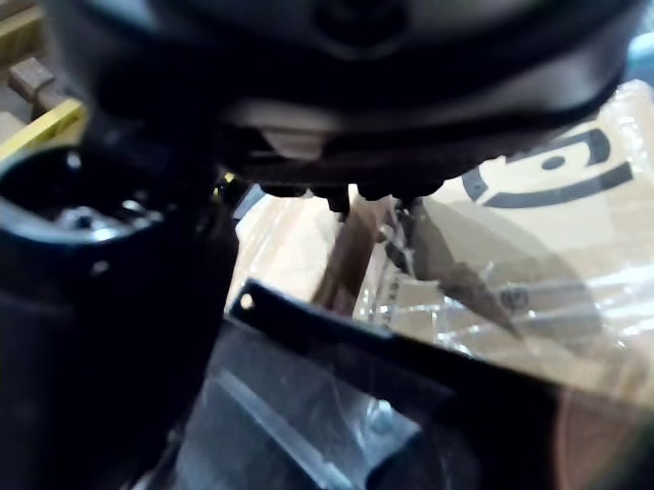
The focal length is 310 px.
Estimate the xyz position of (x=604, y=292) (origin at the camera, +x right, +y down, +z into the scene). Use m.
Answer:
(0.098, 0.015, 0.112)

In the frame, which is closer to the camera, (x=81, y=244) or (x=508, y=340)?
(x=81, y=244)

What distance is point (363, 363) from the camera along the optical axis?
0.117m

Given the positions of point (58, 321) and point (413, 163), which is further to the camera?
point (413, 163)

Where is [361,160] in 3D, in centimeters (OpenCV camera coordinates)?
(0.6, -1.9, 6.5)

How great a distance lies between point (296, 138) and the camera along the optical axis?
5.9 centimetres

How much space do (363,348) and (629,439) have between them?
7.7 cm

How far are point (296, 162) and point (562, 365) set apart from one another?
0.103m

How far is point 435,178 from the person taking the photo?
0.079 metres

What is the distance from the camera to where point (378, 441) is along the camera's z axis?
105mm

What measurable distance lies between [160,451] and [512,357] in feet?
0.369

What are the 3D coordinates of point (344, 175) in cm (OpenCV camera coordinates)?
(0.3, -1.8, 7.2)

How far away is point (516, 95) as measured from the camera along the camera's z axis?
5.2 centimetres

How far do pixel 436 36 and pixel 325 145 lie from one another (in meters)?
0.026

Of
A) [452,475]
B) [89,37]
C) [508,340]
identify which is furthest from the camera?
[508,340]

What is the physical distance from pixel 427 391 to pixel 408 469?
24 millimetres

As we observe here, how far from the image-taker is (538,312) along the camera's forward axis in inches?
4.63

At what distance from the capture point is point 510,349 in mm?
115

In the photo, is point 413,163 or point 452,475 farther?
point 452,475

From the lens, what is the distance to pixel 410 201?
150mm

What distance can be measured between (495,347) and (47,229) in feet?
0.430

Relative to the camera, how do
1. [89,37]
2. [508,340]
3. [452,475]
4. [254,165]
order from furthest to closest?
[508,340] → [452,475] → [254,165] → [89,37]

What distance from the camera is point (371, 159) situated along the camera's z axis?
64mm
